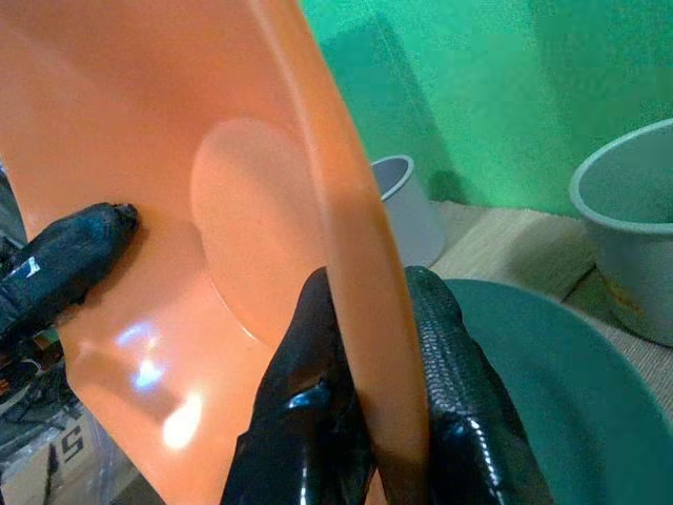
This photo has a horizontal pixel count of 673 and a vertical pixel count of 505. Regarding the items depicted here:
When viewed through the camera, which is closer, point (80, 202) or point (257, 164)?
point (257, 164)

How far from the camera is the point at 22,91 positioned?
15.7 centimetres

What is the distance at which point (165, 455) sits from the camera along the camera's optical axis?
0.180 meters

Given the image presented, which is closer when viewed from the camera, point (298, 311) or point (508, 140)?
point (298, 311)

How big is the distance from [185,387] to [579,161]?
0.882ft

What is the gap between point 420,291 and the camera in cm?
7.7

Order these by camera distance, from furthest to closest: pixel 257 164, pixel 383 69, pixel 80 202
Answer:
pixel 383 69
pixel 80 202
pixel 257 164

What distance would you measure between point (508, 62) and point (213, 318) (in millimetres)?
235

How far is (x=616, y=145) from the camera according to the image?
0.234m

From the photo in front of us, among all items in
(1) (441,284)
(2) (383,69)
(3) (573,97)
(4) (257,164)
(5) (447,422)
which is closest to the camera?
(5) (447,422)

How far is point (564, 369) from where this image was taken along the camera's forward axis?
0.690 ft

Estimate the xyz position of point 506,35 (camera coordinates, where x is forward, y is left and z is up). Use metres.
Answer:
(0.257, -0.103, 0.130)

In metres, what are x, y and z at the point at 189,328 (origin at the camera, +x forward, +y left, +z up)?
(0.194, 0.067, -0.036)

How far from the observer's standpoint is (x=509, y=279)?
12.13 inches

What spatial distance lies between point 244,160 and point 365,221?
0.099m

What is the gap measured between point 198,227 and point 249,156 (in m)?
0.056

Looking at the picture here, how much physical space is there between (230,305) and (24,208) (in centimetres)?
9.5

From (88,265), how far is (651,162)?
27.7cm

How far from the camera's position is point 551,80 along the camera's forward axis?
0.254 m

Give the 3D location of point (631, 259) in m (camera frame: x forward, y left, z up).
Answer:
(0.198, -0.137, -0.005)

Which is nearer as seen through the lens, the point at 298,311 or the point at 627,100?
the point at 298,311

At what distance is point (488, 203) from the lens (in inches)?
15.12

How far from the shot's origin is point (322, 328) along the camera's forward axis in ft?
0.226
